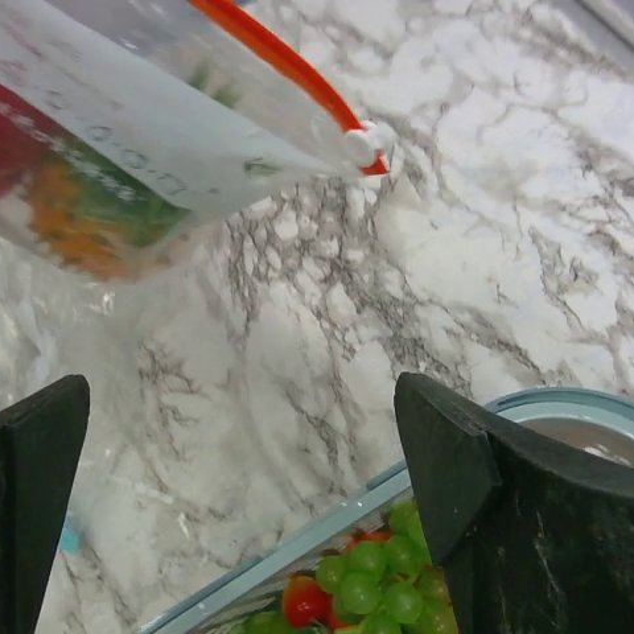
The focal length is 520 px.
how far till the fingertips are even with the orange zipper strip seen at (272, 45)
approx. 113 mm
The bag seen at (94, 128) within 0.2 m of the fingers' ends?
yes
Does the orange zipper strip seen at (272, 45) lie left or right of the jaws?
right
